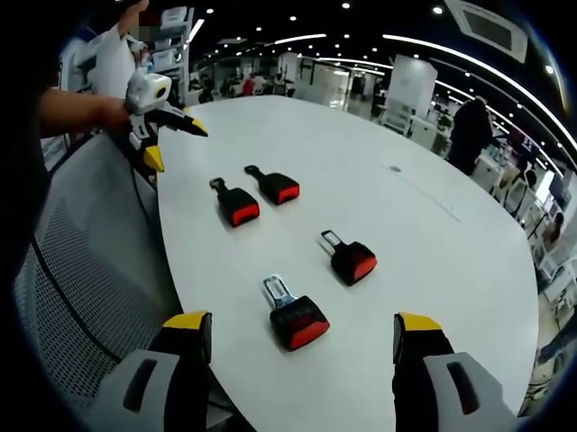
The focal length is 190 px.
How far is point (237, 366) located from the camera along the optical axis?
154 millimetres

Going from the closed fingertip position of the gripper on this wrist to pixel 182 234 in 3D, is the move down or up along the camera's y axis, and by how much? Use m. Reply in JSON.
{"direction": "up", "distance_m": 0.043}

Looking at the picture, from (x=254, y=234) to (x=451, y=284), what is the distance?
14.06 inches

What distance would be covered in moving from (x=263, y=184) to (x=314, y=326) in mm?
267

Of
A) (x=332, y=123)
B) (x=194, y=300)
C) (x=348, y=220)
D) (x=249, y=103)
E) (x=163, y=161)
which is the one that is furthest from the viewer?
(x=249, y=103)

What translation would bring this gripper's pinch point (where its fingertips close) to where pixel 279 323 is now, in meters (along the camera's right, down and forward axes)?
(-0.020, 0.041, 0.052)

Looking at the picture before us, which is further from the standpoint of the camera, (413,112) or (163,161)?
(413,112)

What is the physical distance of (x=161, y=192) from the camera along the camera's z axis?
35.1 cm

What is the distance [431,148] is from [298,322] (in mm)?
3449

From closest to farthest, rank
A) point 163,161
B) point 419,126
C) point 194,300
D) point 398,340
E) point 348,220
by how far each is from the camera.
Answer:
1. point 398,340
2. point 194,300
3. point 348,220
4. point 163,161
5. point 419,126

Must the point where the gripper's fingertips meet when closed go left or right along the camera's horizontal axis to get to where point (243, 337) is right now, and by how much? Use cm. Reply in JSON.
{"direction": "left", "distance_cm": 6.0}

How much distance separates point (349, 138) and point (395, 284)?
0.643 meters

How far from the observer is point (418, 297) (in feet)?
0.746

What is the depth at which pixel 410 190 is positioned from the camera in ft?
1.493

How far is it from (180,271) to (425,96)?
5.388 m

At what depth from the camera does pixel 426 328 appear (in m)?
0.065

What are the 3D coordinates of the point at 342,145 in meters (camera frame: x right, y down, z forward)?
(0.170, -0.276, 0.625)

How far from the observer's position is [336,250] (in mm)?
263

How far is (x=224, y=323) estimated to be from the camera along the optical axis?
0.188 metres

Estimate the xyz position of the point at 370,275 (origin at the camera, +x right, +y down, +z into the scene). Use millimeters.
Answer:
(109, 76, 253)

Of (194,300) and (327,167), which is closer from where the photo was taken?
(194,300)

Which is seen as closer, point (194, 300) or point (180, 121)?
point (194, 300)

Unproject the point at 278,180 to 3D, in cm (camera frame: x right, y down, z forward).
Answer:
(-3.0, -8.0, 35.3)

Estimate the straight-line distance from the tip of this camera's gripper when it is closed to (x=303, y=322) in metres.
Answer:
0.062

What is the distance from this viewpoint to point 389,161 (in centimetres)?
58.1

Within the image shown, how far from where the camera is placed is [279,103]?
1.267m

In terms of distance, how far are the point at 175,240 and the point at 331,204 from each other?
0.287 meters
